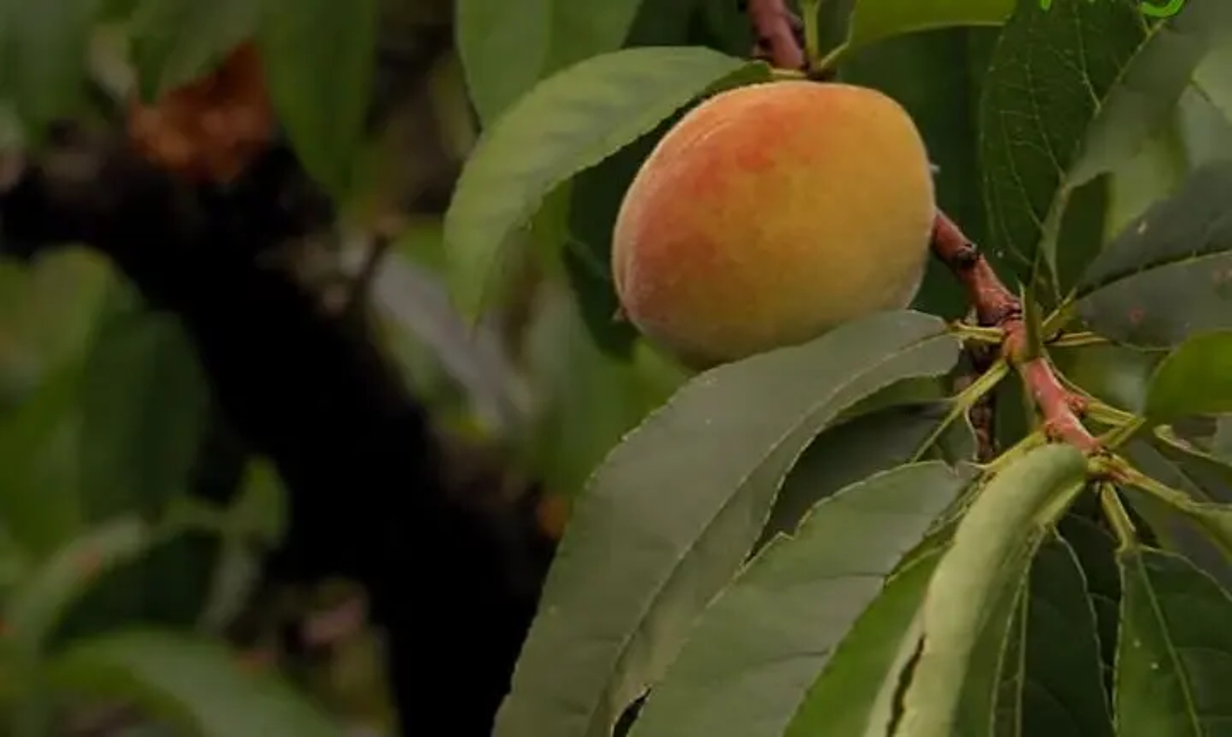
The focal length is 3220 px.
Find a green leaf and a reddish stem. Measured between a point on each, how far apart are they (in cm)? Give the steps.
Green leaf: pixel (565, 144), depth ≈ 59.0 cm
Reddish stem: pixel (960, 264), depth ≈ 58.6 cm
Difference across the image ≈ 7.5 cm
Depth difference = 59.0 - 58.6 = 0.4 cm
Straight-line distance = √(difference across the image² + depth difference²) = √(7.5² + 0.4²) = 7.5 cm
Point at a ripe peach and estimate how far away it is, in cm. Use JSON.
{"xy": [774, 221], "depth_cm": 56.6}
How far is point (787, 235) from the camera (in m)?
0.56
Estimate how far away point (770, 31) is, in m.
0.66
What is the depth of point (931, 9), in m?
0.60
